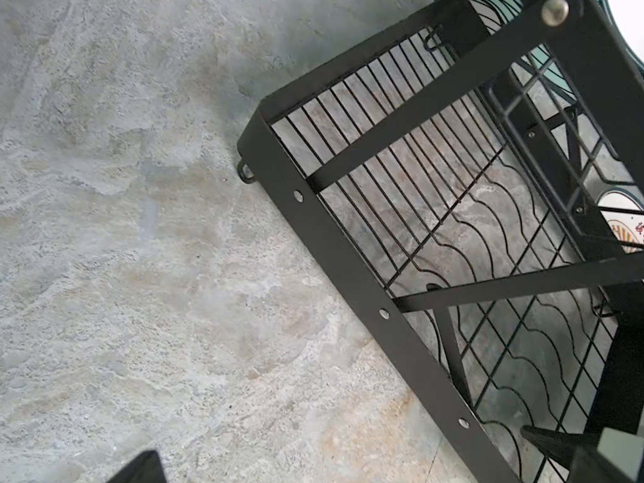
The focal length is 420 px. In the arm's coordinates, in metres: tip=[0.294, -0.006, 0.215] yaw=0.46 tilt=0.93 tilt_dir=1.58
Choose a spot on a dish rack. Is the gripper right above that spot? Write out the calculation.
Dish rack: at (440, 156)
Where the gripper would land: (194, 416)
Gap right in the picture ≈ 0.213 m
Gap up in the picture ≈ 0.223 m
Picture right, in the arm's axes = (cos(yaw), sin(yaw)) = (cos(0.46), sin(0.46)) = (0.896, 0.444)
Picture up, in the arm's axes = (-sin(yaw), cos(yaw)) = (-0.444, 0.896)
Move = gap right × picture right + gap up × picture up = 0.213 × (0.896, 0.444) + 0.223 × (-0.444, 0.896) = (0.092, 0.294) m
New position = tip + move = (0.294, -0.006) + (0.092, 0.294) = (0.386, 0.288) m
Length of the move = √(0.092² + 0.294²) = 0.308 m
Lined up (within 0.02 m)? 0.308 ≥ 0.02, so no
